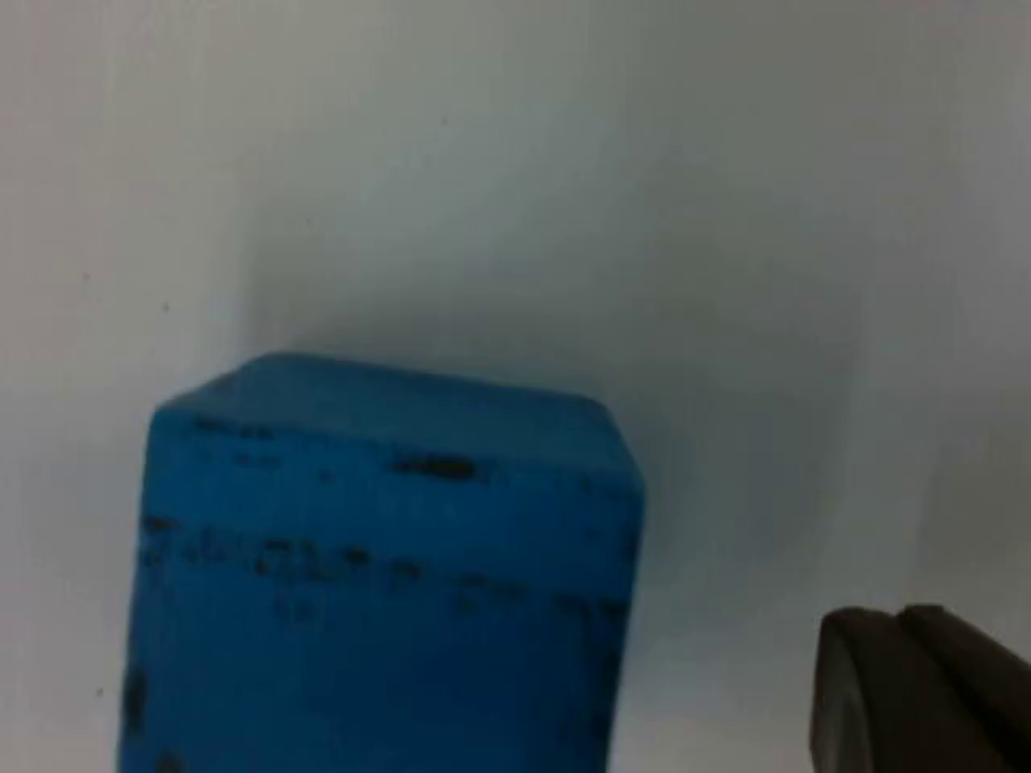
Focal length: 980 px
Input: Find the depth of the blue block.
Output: 10.0 cm
